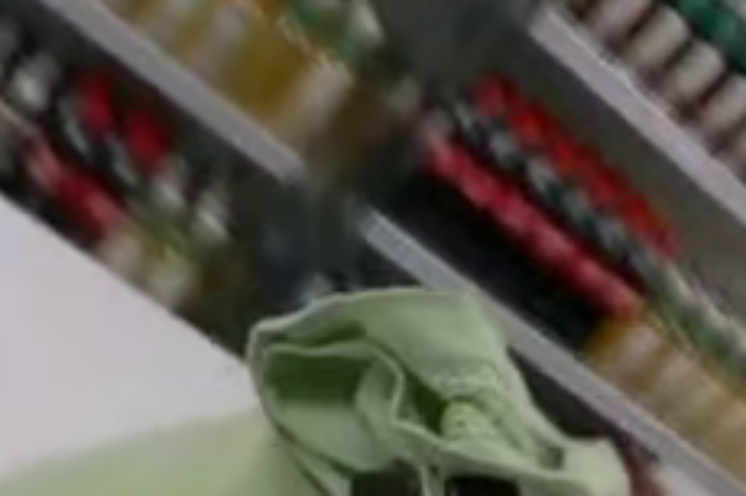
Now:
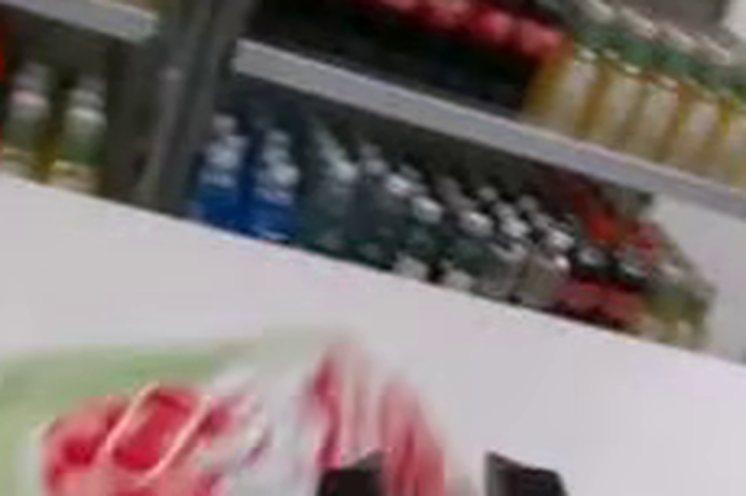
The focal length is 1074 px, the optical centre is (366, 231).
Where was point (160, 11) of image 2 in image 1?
[308, 159]
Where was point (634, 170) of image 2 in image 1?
[661, 437]
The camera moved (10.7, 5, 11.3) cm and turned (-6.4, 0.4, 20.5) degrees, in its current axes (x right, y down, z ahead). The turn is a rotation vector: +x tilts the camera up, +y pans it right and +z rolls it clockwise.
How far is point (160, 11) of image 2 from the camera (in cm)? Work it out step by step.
Match in image 1: (308, 159)
Lens distortion: small
Corrected for the turn = (308, 159) rotated by (6.4, -0.4, -20.5) degrees = (257, 66)
Shift in x = 257 − 160 = 97 px
Pixels from centre = 257 − 366 = -109 px
Depth = (focal length × move right − pixels from centre × move ahead) / shift = (1074 × 10.7 − (-109) × 11.3) / 97 = (11491.8 − (-1231.7)) / 97 = 12723.5 / 97 = 131.2 cm
